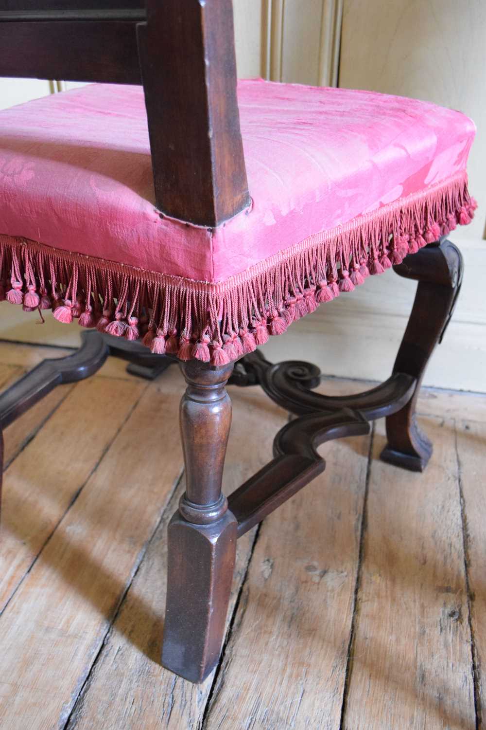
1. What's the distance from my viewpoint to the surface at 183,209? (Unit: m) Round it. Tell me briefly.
About 0.82m.
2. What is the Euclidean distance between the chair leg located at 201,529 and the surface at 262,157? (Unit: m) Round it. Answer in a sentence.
I get 0.34m.
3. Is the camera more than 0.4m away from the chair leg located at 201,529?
yes
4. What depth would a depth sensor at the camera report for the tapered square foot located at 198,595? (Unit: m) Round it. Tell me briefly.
1.01m from the camera.
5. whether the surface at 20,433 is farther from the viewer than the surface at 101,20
yes
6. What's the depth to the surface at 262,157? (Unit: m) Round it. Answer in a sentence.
I'd say 0.87m.
